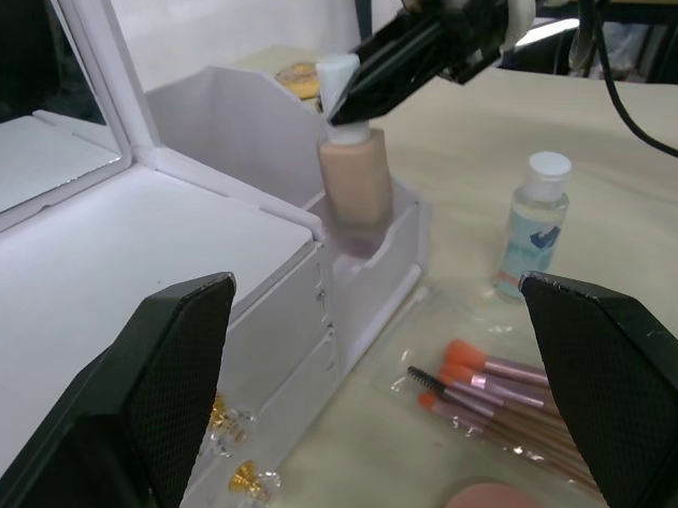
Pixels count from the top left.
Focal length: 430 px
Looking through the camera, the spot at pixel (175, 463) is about 6.8 centimetres away.
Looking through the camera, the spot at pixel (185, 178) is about 21.8 centimetres away.
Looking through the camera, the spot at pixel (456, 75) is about 22.7 centimetres away.
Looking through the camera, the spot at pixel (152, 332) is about 6.7 centimetres away.
